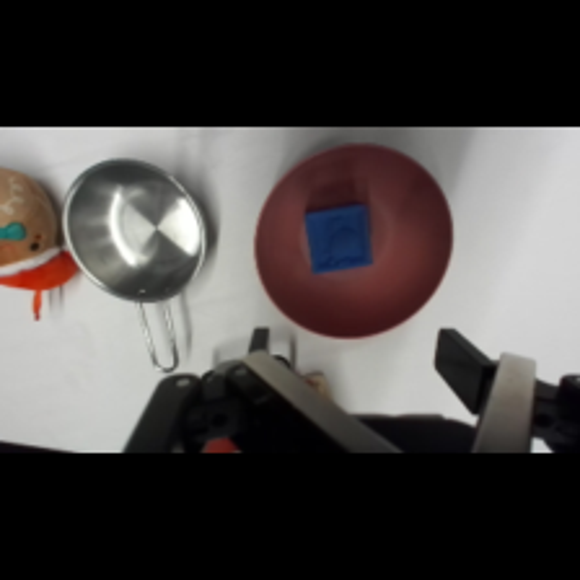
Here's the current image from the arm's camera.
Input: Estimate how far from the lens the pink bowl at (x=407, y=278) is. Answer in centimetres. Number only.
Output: 31.4
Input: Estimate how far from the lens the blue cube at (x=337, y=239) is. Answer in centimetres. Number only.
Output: 29.7
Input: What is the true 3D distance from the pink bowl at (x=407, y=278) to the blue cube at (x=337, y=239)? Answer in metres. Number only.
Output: 0.083
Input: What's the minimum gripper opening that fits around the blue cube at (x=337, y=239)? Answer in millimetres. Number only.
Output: 56
